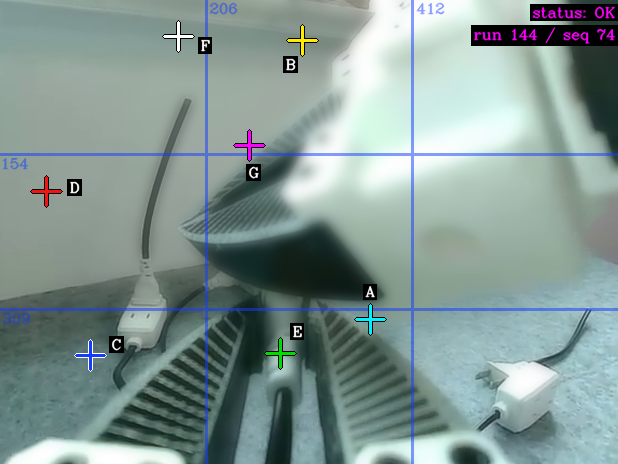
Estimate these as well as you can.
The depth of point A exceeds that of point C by 8.3 centimeters.
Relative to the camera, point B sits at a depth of 49.7 centimeters.
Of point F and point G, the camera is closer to point F.
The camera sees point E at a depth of 11.2 centimeters.
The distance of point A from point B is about 28.6 centimeters.
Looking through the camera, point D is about 41.1 centimeters away.
